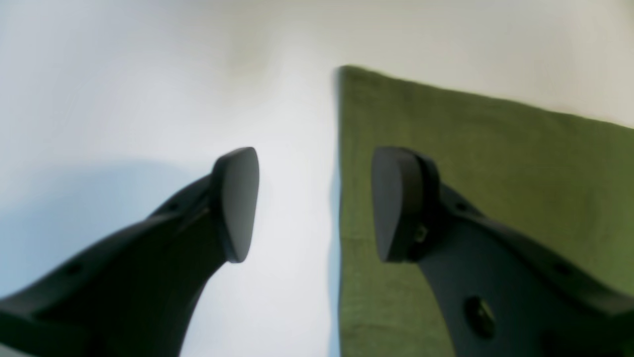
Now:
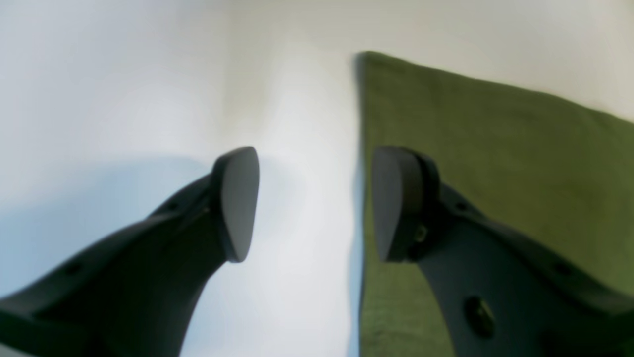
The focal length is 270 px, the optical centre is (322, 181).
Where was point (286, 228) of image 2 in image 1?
[269, 231]
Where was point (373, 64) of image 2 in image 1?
[352, 78]
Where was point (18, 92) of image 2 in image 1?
[14, 107]
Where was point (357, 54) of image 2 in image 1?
[338, 69]
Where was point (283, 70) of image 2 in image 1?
[265, 83]
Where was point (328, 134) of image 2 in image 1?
[308, 143]
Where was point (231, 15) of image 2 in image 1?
[216, 32]
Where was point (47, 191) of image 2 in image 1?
[44, 200]
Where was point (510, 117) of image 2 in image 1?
[478, 125]
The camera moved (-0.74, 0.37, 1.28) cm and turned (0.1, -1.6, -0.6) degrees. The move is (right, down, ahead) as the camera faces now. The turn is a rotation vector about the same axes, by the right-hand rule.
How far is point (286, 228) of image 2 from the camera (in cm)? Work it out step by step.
Match in image 1: (269, 231)
Lens distortion: small
With the camera's turn undone = (269, 231) rotated by (-0.1, 1.6, 0.6) degrees = (276, 231)
Shift in x = 276 - 286 = -10 px
Pixels from centre = 276 - 322 = -46 px
Depth = (focal length * move right - pixels from centre * move ahead) / shift = (270 * (-0.74) - (-46) * 1.28) / (-10) = (-199.8 - (-58.88)) / (-10) = -140.92 / (-10) = 14.1 cm
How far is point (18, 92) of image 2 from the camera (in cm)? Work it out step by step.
Match in image 1: (14, 107)
Lens distortion: too large to triangulate
Estimated depth: about 13.5 cm
